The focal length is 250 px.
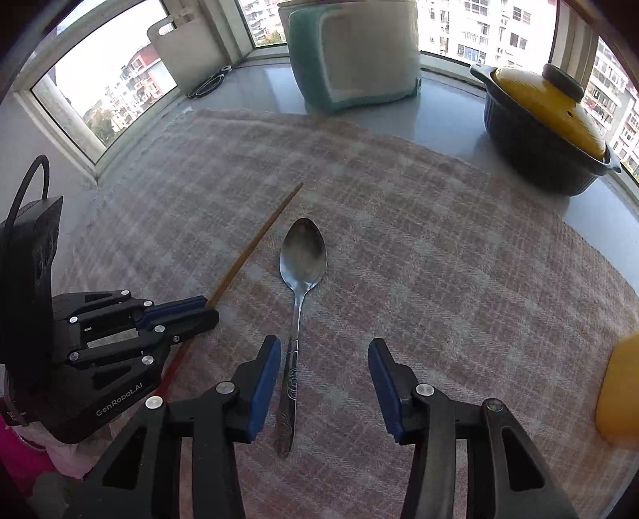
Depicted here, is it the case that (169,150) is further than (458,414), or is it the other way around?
(169,150)

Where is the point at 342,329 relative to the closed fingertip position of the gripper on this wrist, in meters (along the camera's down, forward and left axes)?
(-0.004, 0.026, -0.012)

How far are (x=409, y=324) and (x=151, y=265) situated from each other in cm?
24.0

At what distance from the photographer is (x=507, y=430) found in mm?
52

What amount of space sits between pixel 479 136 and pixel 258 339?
30.2 centimetres

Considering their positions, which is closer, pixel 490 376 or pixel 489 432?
pixel 489 432

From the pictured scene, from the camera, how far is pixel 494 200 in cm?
16.7

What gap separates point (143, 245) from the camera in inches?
8.73

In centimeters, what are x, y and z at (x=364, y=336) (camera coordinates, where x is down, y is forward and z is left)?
(3.7, 15.1, -2.7)

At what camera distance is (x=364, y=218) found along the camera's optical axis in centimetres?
18.1

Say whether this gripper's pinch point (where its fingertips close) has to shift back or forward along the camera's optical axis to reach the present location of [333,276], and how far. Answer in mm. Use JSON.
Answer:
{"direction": "forward", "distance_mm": 39}

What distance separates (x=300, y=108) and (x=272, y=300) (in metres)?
0.25

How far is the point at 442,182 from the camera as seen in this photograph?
0.18 metres

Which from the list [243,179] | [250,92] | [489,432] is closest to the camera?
[489,432]

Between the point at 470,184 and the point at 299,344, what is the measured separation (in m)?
0.19

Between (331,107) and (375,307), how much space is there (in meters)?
0.22

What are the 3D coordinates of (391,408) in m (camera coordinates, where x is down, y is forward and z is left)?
(0.046, 0.075, -0.025)

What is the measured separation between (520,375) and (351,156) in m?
0.23

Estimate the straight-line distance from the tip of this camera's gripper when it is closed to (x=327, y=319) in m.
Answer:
0.03

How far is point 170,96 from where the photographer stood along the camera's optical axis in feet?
1.26

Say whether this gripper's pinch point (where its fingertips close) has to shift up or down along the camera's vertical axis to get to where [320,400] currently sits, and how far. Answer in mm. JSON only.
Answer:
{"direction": "down", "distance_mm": 40}

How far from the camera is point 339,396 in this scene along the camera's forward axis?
140 mm

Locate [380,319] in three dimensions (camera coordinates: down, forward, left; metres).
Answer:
(0.026, 0.153, -0.037)

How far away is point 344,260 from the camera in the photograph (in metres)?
0.17

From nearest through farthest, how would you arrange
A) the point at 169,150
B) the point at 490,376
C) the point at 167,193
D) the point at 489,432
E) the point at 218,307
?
the point at 489,432 < the point at 490,376 < the point at 218,307 < the point at 167,193 < the point at 169,150

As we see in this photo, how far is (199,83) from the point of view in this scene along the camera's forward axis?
15.47 inches

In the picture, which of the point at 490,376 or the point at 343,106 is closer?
the point at 490,376
